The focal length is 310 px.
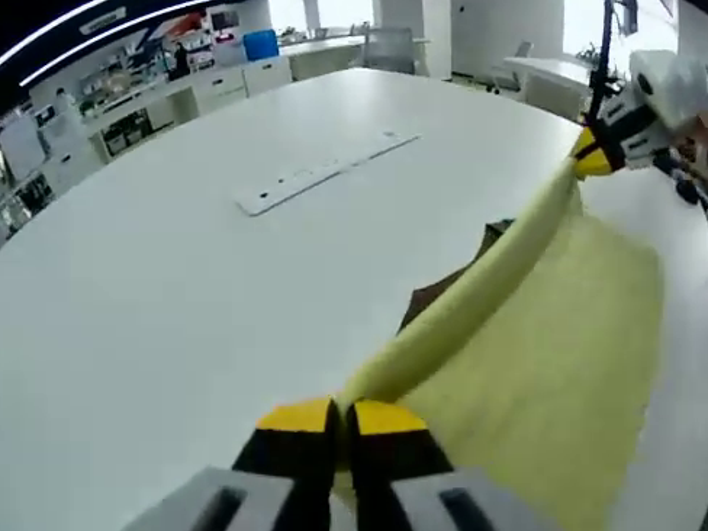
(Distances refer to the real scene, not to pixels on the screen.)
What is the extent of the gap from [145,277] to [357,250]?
0.223 m

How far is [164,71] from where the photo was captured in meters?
3.828

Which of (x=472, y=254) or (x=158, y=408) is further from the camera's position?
(x=472, y=254)

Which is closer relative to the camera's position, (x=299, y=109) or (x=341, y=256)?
(x=341, y=256)

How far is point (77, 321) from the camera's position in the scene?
230 millimetres

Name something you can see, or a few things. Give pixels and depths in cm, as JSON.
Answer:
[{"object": "white desk", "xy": [122, 308], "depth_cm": 24.2}, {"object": "yellow cloth", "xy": [559, 351], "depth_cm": 16.3}, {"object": "long white strip", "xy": [325, 170], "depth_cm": 38.7}]

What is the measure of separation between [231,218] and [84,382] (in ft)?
0.788

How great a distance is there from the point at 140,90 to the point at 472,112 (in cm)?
502.9

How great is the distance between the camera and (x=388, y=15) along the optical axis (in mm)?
3359

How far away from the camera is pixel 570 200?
24.9cm

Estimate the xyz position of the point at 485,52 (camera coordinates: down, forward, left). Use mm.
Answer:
(-3408, 3733, -2156)

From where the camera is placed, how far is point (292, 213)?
1.063 feet

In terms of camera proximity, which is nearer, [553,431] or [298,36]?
[553,431]

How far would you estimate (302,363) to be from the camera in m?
0.199

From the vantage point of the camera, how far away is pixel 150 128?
349.0 cm

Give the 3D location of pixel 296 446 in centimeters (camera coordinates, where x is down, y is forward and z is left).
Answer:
(5.1, 7.5, 1.6)

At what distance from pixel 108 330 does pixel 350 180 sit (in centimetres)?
32.1

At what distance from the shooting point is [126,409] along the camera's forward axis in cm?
16.8
